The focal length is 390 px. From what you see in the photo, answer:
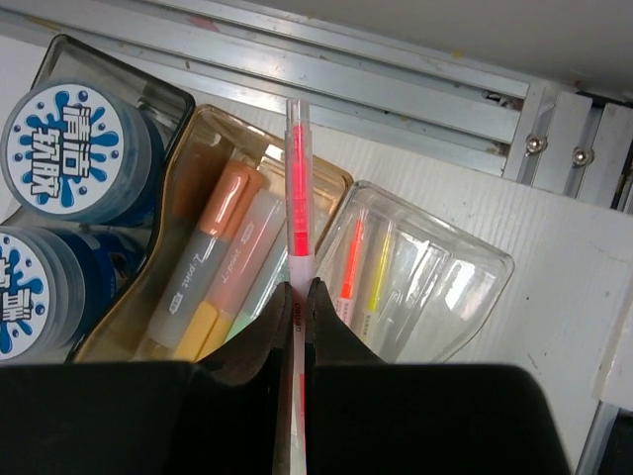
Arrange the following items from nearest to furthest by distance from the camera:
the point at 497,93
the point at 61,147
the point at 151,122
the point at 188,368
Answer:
1. the point at 188,368
2. the point at 61,147
3. the point at 151,122
4. the point at 497,93

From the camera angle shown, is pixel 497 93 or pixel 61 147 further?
pixel 497 93

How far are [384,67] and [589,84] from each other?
0.446 feet

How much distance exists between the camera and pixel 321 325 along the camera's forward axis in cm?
9.9

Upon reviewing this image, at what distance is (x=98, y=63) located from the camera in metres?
0.18

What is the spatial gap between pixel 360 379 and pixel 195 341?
0.21 metres

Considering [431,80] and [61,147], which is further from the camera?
[431,80]

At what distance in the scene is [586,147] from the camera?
9.70 inches

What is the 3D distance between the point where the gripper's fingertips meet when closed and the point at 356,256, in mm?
93

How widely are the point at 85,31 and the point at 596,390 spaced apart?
412 mm

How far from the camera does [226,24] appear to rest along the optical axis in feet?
0.89

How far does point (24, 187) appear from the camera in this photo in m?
0.17

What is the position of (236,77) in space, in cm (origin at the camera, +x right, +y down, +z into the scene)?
(-5.6, -11.1, 26.7)

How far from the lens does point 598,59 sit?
0.24 metres

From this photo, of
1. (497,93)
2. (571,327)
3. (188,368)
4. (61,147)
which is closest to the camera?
(188,368)

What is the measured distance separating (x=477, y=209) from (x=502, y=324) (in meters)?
0.07

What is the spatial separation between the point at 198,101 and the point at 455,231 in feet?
0.60

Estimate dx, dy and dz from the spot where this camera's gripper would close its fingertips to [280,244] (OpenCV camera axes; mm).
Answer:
(-17, -17, 75)

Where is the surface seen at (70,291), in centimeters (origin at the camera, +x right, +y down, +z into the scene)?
(-11.2, 2.3, 17.5)

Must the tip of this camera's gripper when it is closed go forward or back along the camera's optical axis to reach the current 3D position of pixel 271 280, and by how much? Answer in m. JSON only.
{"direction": "forward", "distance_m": 0.075}

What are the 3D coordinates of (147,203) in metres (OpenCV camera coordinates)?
(-0.084, -0.018, 0.191)

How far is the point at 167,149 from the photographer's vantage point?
17.2cm

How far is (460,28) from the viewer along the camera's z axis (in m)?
0.25

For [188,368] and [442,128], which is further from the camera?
[442,128]

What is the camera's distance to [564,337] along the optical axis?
0.761 ft

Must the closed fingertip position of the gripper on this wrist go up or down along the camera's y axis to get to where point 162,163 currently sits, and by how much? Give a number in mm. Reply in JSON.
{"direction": "up", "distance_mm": 53}

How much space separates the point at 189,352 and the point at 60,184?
112mm
